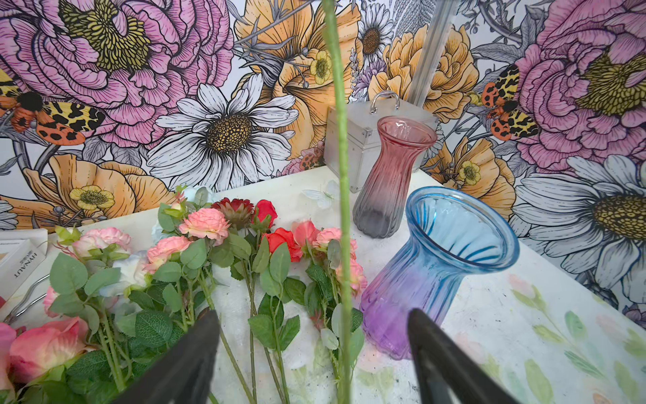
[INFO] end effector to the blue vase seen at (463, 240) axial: 13 centimeters.
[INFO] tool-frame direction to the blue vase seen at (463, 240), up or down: Down.
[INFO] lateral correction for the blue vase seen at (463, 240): Right.
